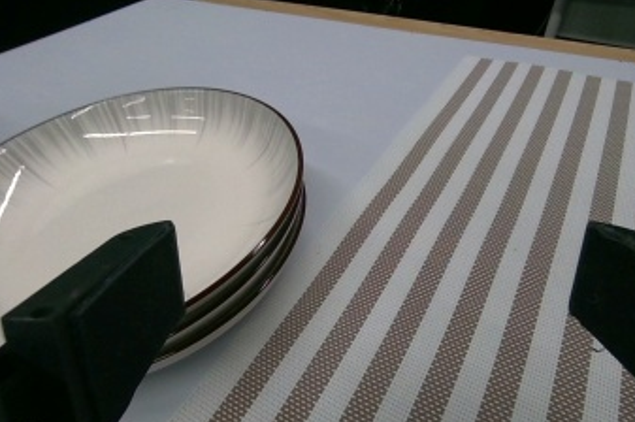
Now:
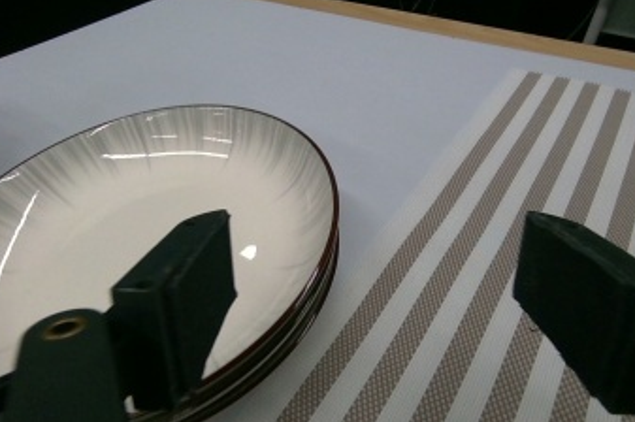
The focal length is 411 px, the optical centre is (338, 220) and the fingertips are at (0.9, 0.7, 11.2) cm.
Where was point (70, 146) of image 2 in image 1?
[47, 128]
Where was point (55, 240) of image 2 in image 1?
[35, 216]
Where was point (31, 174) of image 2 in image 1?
[8, 155]
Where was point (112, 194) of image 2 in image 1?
[88, 174]
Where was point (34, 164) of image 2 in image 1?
[12, 146]
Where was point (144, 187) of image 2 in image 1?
[120, 165]
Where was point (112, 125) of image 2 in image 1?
[89, 109]
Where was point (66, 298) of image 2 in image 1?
[48, 268]
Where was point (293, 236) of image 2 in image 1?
[259, 197]
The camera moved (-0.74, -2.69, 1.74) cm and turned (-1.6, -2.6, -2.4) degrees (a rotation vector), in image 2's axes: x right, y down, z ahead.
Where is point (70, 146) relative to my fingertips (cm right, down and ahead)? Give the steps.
Match in image 1: (47, 128)
Lens distortion: small
Without the rotation = (47, 128) rotated by (1.6, 2.6, 2.4) degrees = (76, 107)
Disparity in y = 107 - 146 = -39 px
Pixels from centre = 107 - 220 = -113 px
Depth = (focal length * move down - pixels from centre * move ahead) / disparity = (411 * (-2.69) - (-113) * 1.74) / (-39) = (-1105.59 - (-196.62)) / (-39) = -908.97 / (-39) = 23.3 cm
Right of the camera: about -15.3 cm
Down from the camera: about -4.3 cm
Offset = (right, down, depth) - fingertips = (-15.3, -4.3, 23.3) - (0.9, 0.7, 11.2) = (-16.2, -5.0, 12.1) cm
Between the fingers? no
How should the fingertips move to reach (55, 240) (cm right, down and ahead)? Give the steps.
Match in image 1: (35, 216)
Lens distortion: small
Without the rotation = (35, 216) rotated by (1.6, 2.6, 2.4) degrees = (63, 193)
Disparity in y = 193 - 240 = -47 px
Pixels from centre = 193 - 220 = -27 px
Depth = (focal length * move down - pixels from centre * move ahead) / disparity = (411 * (-2.69) - (-27) * 1.74) / (-47) = (-1105.59 - (-46.98)) / (-47) = -1058.61 / (-47) = 22.5 cm
Right of the camera = (x - centre x) * depth / focal length = (55 - 338) * 22.5 / 411 = -15.5 cm
Down from the camera = (y - centre y) * depth / focal length = (240 - 220) * 22.5 / 411 = 1.1 cm
Offset = (right, down, depth) - fingertips = (-15.5, 1.1, 22.5) - (0.9, 0.7, 11.2) = (-16.4, 0.4, 11.3) cm
Between the fingers? no
